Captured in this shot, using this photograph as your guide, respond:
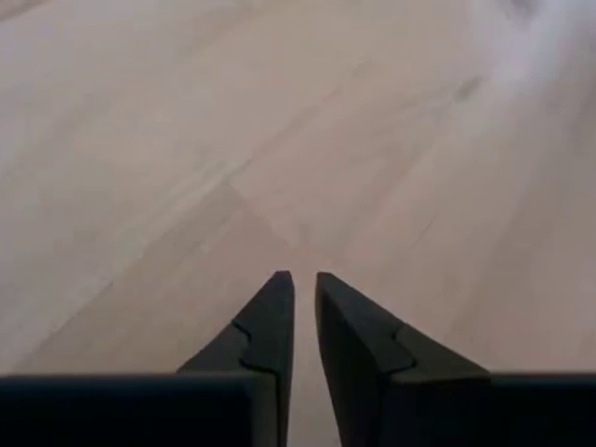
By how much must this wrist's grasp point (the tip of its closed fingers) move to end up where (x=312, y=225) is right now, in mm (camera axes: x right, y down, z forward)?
(2, -18, 34)

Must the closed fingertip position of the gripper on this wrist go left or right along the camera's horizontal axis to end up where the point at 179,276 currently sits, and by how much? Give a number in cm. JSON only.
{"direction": "left", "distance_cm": 3.9}

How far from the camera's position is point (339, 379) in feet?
0.281

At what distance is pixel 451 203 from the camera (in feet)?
0.550

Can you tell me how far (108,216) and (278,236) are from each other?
0.180 ft

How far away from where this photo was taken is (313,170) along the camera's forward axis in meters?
0.152

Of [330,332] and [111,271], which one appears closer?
[330,332]

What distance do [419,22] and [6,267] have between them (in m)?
0.204

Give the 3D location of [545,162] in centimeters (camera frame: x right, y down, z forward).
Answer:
(11.5, -2.9, 19.5)

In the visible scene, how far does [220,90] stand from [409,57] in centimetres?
9.5

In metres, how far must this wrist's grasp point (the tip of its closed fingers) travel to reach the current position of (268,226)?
0.036

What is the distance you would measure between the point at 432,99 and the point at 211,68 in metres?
0.100

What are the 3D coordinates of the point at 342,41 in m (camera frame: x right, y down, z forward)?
(0.019, -0.081, 0.182)

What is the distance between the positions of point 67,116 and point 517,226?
0.584ft

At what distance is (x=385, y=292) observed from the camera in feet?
0.470

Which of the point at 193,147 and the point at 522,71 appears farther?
the point at 522,71

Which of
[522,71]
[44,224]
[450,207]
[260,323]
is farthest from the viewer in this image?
[522,71]

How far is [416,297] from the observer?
147 mm

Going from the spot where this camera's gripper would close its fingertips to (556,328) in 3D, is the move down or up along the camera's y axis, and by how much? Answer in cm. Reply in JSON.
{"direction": "down", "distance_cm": 2.2}

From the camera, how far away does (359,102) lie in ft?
0.563

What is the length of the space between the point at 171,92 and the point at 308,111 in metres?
0.053

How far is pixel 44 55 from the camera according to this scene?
0.133 m

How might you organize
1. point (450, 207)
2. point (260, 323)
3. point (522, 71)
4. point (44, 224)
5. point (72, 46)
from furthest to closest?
point (522, 71) > point (450, 207) > point (72, 46) > point (44, 224) > point (260, 323)

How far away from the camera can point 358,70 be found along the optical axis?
17.8 centimetres

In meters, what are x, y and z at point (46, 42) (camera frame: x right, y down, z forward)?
(-0.089, -0.064, 0.135)

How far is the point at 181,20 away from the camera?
0.517ft

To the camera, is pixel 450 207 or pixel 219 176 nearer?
pixel 219 176
